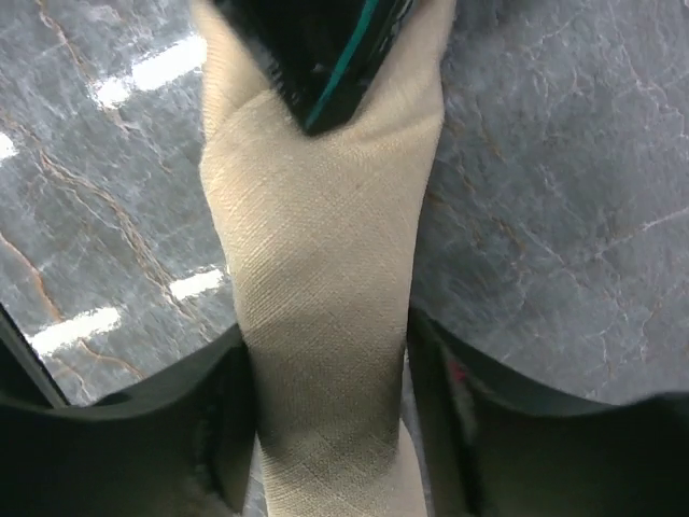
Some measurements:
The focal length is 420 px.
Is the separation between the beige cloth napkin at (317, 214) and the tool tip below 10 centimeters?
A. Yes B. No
A. Yes
